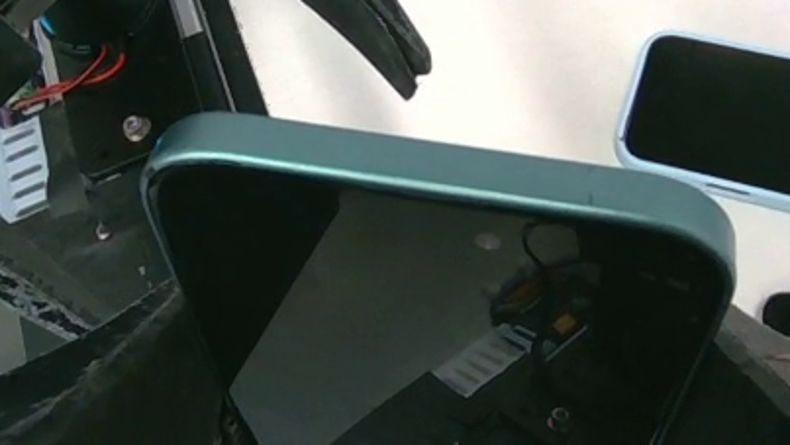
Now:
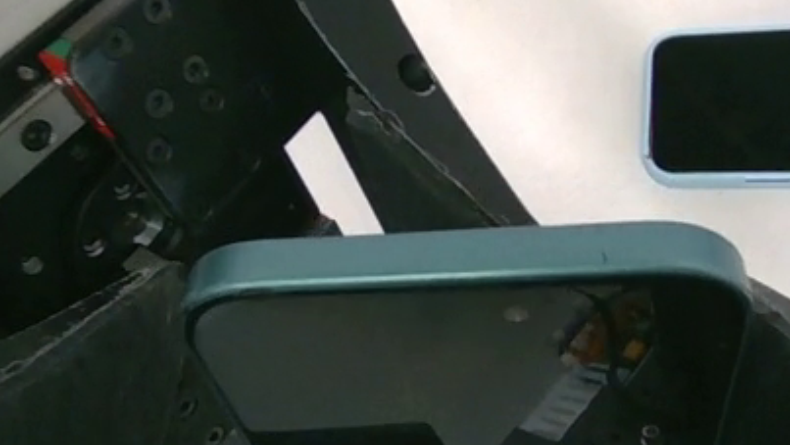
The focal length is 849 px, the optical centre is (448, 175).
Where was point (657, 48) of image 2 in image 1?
[655, 42]
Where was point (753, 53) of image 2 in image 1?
[743, 70]
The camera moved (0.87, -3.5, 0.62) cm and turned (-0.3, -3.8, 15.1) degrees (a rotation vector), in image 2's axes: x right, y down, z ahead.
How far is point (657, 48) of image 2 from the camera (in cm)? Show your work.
Match in image 1: (655, 42)
Lens distortion: small
Corrected for the turn = (655, 42) rotated by (0.3, 3.8, -15.1) degrees = (672, -23)
Shift in y = -23 − 48 = -71 px
Pixels from centre = -23 − 175 = -198 px
Depth = (focal length × move down − pixels from centre × move ahead) ÷ shift = (849 × (-3.5) − (-198) × 0.62) ÷ (-71) = (-2971.5 − (-122.76)) ÷ (-71) = -2848.74 ÷ (-71) = 40.1 cm
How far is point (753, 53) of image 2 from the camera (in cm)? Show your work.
Match in image 1: (743, 70)
Lens distortion: small
Corrected for the turn = (743, 70) rotated by (0.3, 3.8, -15.1) degrees = (768, -20)
Shift in y = -20 − 53 = -73 px
Pixels from centre = -20 − 175 = -195 px
Depth = (focal length × move down − pixels from centre × move ahead) ÷ shift = (849 × (-3.5) − (-195) × 0.62) ÷ (-73) = (-2971.5 − (-120.9)) ÷ (-73) = -2850.6 ÷ (-73) = 39.0 cm
